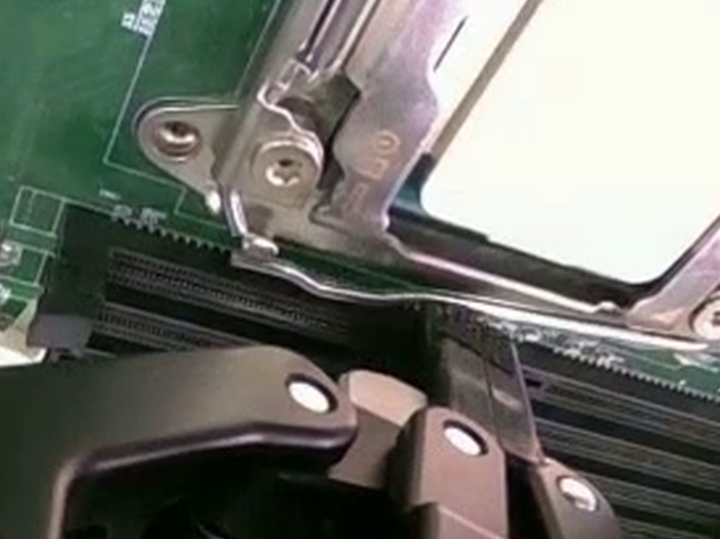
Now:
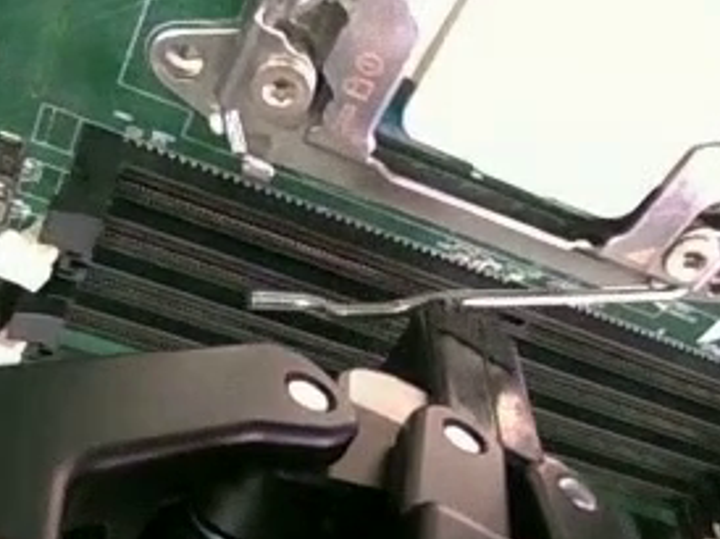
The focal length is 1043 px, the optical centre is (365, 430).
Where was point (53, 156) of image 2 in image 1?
[34, 238]
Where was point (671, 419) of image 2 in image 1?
[691, 468]
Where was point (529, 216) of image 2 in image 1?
[549, 280]
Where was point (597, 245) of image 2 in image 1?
[623, 307]
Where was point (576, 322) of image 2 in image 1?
[595, 379]
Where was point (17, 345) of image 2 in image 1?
hidden
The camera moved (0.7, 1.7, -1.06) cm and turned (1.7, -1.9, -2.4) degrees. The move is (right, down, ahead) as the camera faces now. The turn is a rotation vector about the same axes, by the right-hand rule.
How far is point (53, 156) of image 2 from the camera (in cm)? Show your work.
Same point in image 1: (34, 238)
Lens distortion: small
Without the rotation = (34, 238) rotated by (-1.7, 1.9, 2.4) degrees = (81, 259)
Parallax in y = 259 - 156 = 103 px
Pixels from centre = 259 - 430 = -171 px
Depth = (focal length * move down - pixels from centre * move ahead) / parallax = (1043 * 1.7 - (-171) * (-1.06)) / 103 = (1773.1 - 181.26) / 103 = 1591.84 / 103 = 15.5 cm
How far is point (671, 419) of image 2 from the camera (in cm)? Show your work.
Same point in image 1: (691, 468)
Lens distortion: small
Without the rotation = (691, 468) rotated by (-1.7, 1.9, 2.4) degrees = (727, 514)
Parallax in y = 514 - 419 = 95 px
Pixels from centre = 514 - 430 = 84 px
Depth = (focal length * move down - pixels from centre * move ahead) / parallax = (1043 * 1.7 - 84 * (-1.06)) / 95 = (1773.1 - (-89.04)) / 95 = 1862.14 / 95 = 19.6 cm
